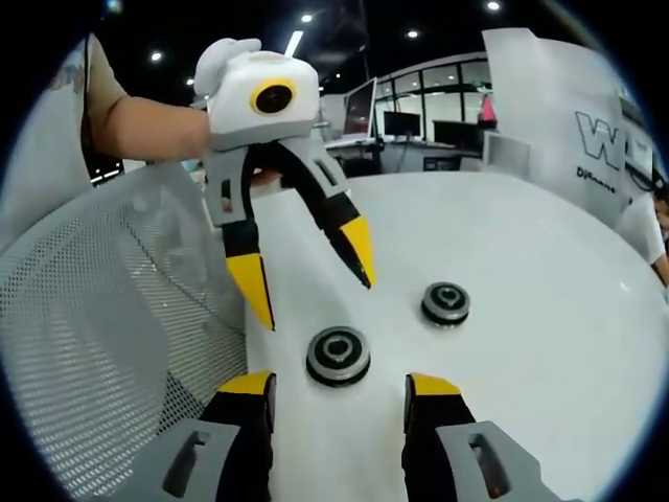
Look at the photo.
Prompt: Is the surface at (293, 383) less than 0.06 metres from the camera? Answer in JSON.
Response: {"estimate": false}

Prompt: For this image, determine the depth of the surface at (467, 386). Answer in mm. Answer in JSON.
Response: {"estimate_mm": 116}

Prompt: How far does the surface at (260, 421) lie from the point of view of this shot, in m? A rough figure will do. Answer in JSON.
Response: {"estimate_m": 0.06}

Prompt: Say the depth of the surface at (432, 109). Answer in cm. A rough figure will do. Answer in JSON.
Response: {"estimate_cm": 282}

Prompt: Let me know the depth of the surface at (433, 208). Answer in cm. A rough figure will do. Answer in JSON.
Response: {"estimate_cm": 38}

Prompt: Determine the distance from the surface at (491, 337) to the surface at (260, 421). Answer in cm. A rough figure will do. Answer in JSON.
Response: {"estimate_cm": 18}

